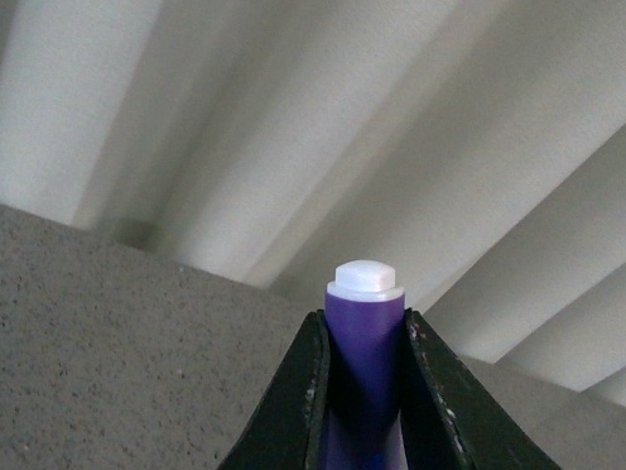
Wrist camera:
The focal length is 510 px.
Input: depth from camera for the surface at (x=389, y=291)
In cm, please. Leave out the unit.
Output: 9.1
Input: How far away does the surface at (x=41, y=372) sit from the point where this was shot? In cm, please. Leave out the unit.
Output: 26.8
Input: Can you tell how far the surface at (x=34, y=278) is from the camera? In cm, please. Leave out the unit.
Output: 30.6
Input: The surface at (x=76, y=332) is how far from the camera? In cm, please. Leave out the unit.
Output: 29.6
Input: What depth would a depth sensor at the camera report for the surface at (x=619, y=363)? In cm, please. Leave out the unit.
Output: 59.4
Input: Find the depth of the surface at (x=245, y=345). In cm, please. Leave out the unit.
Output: 36.8
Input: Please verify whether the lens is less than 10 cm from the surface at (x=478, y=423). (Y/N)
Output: Y
